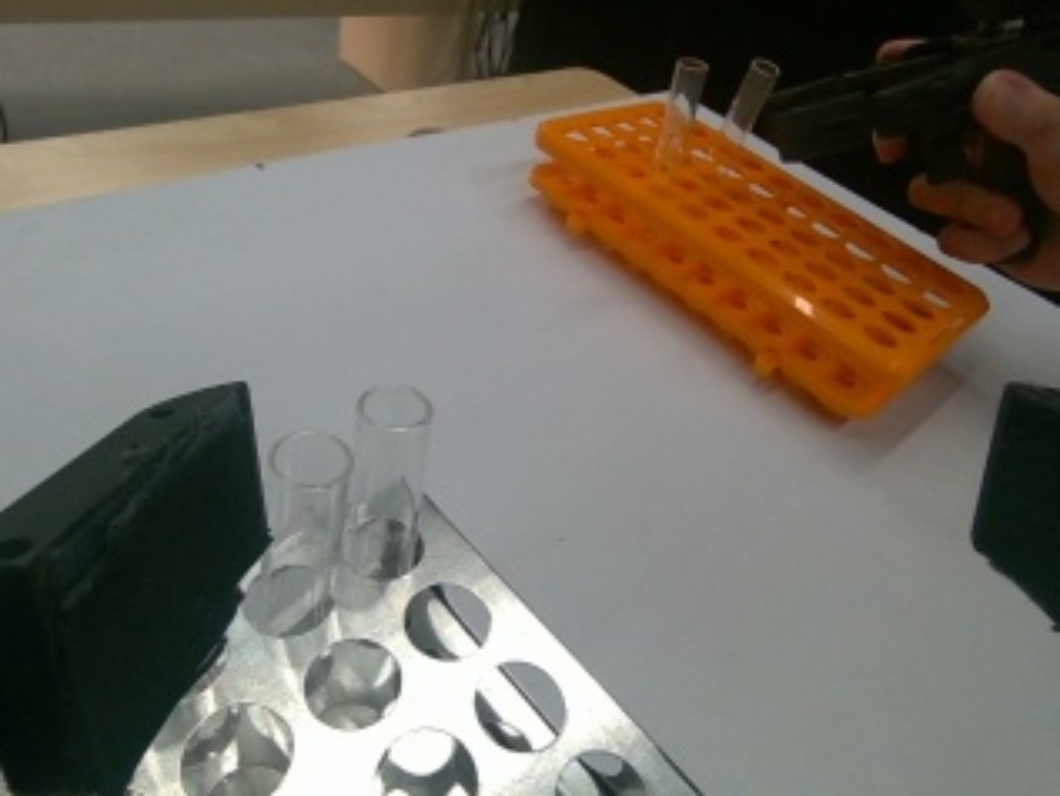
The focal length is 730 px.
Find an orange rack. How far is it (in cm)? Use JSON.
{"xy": [844, 312], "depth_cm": 34.6}
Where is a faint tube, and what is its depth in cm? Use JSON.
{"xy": [392, 413], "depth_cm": 14.7}
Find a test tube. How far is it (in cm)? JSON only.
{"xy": [690, 68], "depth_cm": 34.0}
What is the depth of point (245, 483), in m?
0.084
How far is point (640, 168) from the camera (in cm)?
40.5
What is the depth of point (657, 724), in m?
0.227
